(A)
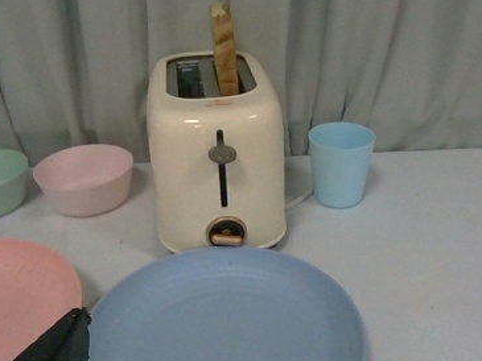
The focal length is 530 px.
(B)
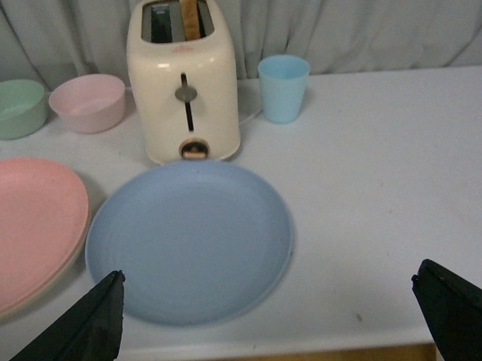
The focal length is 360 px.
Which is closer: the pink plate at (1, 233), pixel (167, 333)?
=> Pixel (167, 333).
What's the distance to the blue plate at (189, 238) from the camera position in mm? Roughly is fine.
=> 409 millimeters.
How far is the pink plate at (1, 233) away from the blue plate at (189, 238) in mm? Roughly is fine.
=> 230 millimeters.
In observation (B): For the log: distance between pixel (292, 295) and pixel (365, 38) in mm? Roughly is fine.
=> 463 millimeters.
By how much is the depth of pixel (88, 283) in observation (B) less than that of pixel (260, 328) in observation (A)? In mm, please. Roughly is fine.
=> 74 millimeters.
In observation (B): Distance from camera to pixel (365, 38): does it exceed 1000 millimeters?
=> No.
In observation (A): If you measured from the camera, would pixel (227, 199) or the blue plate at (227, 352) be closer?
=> The blue plate at (227, 352).
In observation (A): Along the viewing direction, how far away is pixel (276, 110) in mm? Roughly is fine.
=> 492 millimeters.
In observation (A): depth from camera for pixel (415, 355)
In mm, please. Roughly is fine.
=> 427 millimeters.
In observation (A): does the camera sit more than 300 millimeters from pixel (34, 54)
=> Yes.
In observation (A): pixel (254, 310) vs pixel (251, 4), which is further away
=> Pixel (251, 4).
